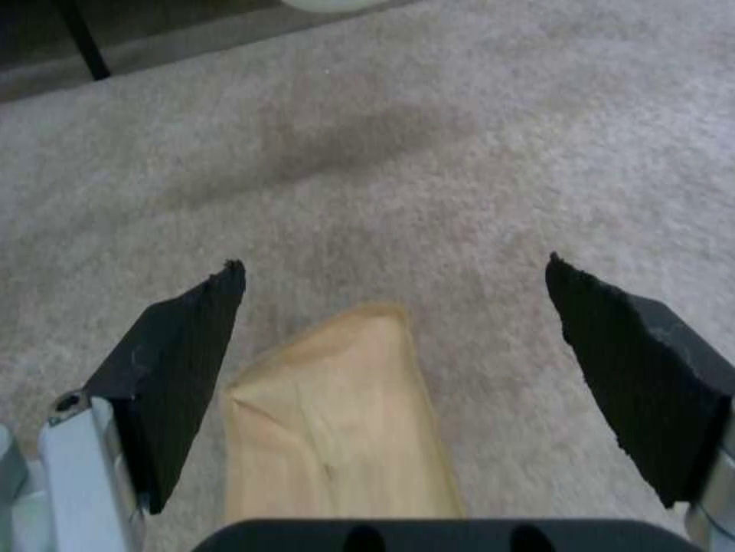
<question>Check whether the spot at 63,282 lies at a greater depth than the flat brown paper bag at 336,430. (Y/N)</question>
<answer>Y</answer>
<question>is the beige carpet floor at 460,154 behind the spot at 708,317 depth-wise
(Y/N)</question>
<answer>Y</answer>
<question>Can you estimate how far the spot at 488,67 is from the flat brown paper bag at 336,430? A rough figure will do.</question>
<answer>Approximately 429 mm</answer>
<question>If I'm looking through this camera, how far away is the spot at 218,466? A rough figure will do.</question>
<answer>Approximately 236 mm</answer>
